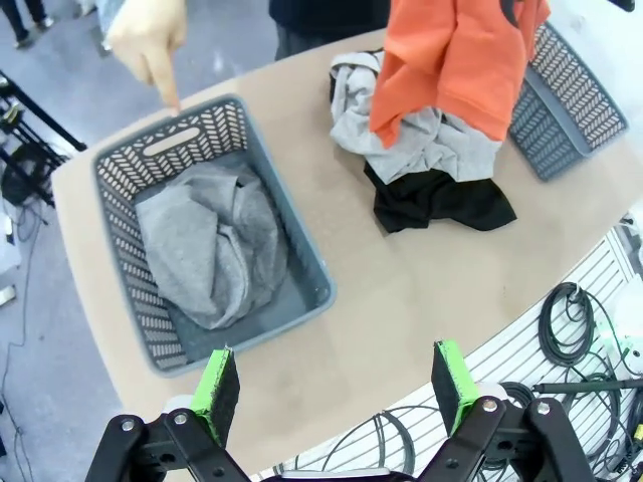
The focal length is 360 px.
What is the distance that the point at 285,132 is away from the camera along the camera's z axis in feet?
1.890

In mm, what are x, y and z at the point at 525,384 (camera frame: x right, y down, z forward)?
(418, 291, 622)

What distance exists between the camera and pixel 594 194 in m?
0.594

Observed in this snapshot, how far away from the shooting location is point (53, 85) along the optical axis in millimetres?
1606

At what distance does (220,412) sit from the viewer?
0.107 meters

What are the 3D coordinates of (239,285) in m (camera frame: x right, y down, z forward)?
(-0.096, 0.052, 0.423)

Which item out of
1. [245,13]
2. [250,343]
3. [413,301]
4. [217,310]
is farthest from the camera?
[245,13]

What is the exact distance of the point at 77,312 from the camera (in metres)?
1.288

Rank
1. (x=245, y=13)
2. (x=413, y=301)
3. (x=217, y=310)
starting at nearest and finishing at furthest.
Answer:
1. (x=217, y=310)
2. (x=413, y=301)
3. (x=245, y=13)

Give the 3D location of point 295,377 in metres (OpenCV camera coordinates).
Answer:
(-0.034, 0.185, 0.474)

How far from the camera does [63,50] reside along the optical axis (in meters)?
1.687

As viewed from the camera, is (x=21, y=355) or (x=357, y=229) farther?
(x=21, y=355)

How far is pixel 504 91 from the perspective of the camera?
0.892ft

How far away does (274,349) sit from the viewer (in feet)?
1.580

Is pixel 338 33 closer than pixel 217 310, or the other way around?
pixel 217 310

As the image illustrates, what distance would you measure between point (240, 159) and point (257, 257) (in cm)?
17.0

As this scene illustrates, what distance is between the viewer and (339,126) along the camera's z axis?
53.8cm

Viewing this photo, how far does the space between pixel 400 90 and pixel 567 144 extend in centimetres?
33.7

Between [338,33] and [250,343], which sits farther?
[338,33]

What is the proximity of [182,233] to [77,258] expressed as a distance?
0.776 ft

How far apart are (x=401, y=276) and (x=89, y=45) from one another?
7.609 ft

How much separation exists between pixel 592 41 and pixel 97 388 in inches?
109.69

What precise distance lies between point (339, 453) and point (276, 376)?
0.768 feet
